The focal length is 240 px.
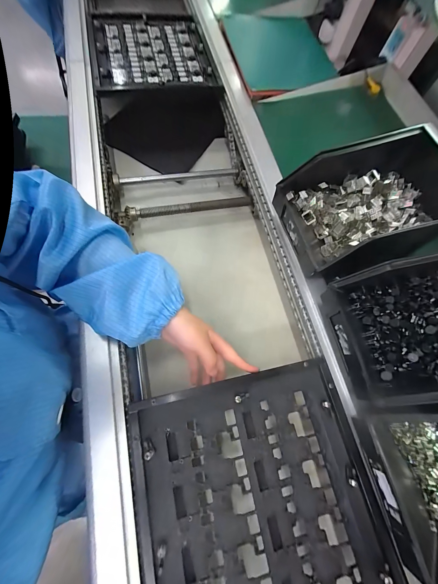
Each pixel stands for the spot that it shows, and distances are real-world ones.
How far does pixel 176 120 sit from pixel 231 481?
0.798 meters

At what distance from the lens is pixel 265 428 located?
0.317m

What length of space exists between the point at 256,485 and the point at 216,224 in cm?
47.3

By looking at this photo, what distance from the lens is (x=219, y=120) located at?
2.020 ft

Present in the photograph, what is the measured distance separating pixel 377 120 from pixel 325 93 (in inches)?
6.44

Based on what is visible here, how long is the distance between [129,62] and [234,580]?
36.10 inches

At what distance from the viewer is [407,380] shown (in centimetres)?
31.1

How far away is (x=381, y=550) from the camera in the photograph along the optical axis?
10.75 inches

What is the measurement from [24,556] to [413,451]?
0.445m

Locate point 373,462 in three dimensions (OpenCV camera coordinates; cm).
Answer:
(17.2, 18.9, 27.0)

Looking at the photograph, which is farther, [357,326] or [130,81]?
[130,81]

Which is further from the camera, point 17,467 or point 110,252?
point 110,252

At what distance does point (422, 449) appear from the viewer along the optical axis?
31.4 centimetres

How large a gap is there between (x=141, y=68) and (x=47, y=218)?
49.9 centimetres

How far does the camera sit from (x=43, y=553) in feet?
0.798

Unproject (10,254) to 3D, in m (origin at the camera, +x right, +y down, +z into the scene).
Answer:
(-0.243, -0.043, 0.284)

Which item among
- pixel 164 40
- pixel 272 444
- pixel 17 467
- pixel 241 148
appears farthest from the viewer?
pixel 164 40

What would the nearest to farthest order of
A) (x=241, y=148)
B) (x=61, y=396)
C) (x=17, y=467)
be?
(x=17, y=467) < (x=61, y=396) < (x=241, y=148)

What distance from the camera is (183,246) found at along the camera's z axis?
0.535 meters

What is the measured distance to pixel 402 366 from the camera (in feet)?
1.054

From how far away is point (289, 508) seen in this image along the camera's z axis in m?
0.289

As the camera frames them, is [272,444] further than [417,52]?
No

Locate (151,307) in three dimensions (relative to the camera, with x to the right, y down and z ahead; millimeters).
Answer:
(-79, 18, 282)
